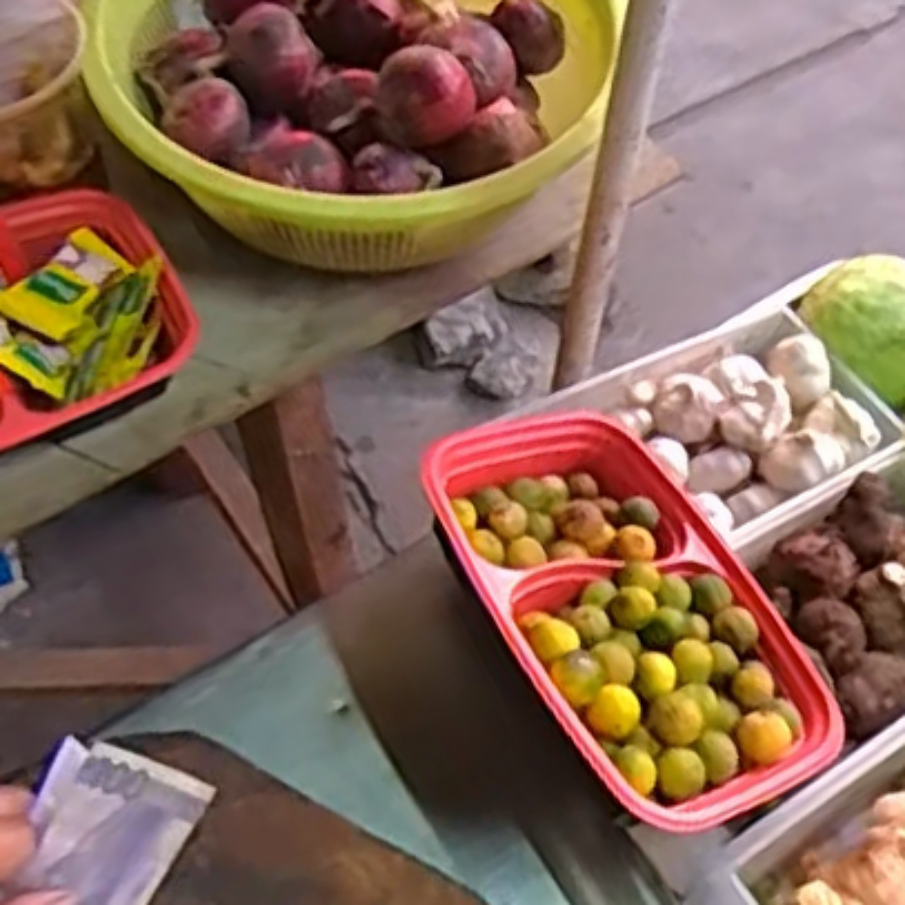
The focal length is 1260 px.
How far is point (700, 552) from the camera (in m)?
0.587
